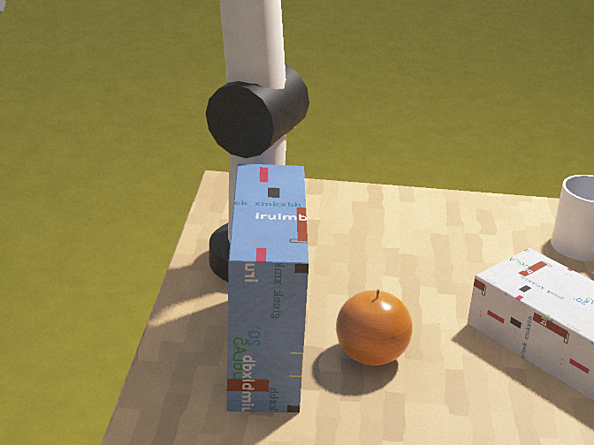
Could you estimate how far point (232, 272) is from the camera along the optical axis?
0.793 m

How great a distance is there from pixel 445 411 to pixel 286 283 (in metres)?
0.213

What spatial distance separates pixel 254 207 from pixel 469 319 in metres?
0.288

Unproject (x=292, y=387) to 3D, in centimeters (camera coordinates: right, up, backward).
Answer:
(-0.4, -15.1, -85.6)

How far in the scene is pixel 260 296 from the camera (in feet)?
2.643

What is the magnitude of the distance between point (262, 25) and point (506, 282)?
364 mm

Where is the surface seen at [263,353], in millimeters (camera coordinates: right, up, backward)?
(-30, -118, -836)

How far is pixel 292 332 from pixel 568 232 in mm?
461

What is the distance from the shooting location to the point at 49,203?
2.680 m

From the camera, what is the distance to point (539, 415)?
883 mm

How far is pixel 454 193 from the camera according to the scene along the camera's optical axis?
4.186 feet

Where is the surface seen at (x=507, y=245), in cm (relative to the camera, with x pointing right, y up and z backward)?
(26.4, -2.9, -115.9)

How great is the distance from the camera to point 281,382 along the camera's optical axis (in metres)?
0.853

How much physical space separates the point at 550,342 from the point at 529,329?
2.5 cm

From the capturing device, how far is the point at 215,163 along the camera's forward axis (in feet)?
9.690

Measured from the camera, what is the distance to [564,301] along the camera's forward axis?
94.1cm

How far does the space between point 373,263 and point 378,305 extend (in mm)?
203

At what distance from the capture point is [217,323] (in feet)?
3.245
